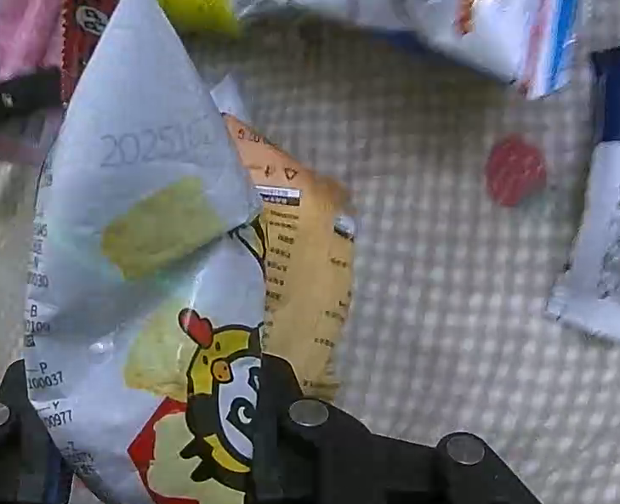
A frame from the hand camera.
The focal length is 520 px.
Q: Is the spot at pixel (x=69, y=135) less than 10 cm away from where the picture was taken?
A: Yep
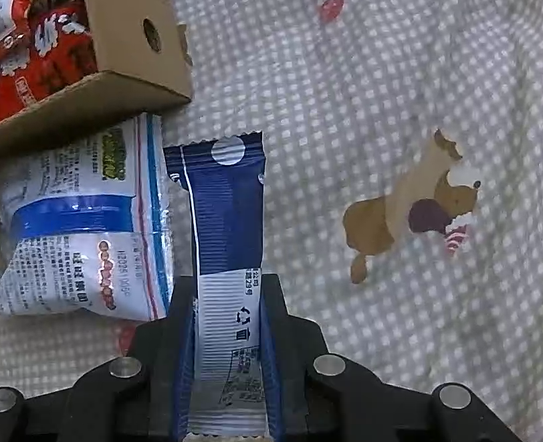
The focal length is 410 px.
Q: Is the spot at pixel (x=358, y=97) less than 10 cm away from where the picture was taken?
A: Nope
